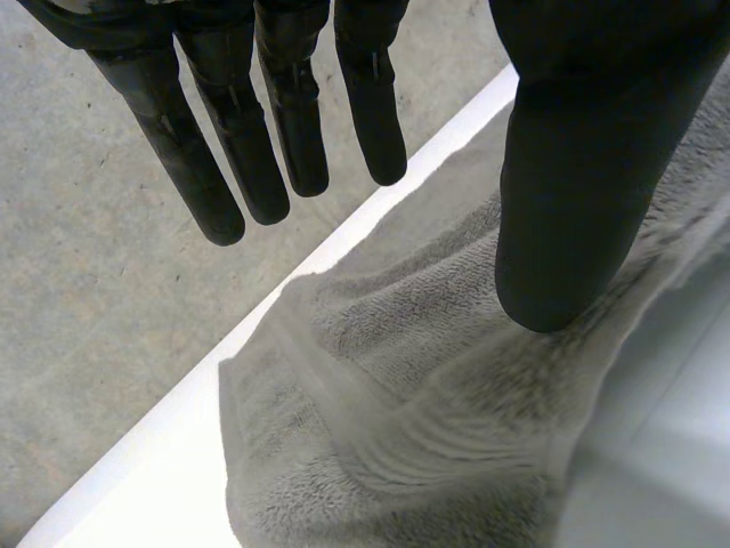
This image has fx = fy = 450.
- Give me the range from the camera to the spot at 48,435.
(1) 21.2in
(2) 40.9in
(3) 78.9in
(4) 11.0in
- 1
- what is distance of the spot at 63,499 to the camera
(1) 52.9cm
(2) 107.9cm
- 1
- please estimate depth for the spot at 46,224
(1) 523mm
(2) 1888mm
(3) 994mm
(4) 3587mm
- 1
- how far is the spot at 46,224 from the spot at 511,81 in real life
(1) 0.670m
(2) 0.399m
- 1
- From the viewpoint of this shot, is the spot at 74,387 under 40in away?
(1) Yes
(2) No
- 1
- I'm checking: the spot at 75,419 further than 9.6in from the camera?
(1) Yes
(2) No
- 1
